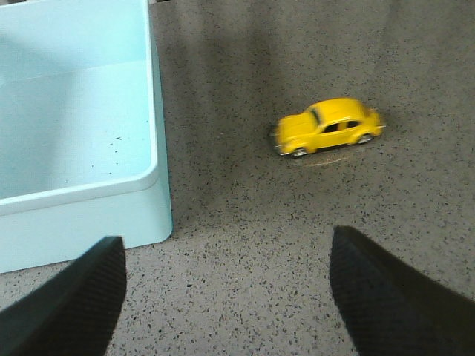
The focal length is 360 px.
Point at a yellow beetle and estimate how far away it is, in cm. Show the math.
Pixel: (338, 122)
Opposite edges: (321, 101), (330, 146)
Apparent span = √((330 - 321)² + (146 - 101)²) = 46 px
True span ≈ 4.6 cm
Distance from the camera = focal length × true span / apparent span = 360 × 4.6 / 46 = 36.0 cm
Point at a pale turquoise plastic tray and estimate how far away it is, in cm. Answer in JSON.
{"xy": [84, 170], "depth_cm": 38.6}
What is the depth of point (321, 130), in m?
0.358
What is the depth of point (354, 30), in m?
0.529
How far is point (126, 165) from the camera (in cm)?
38.7
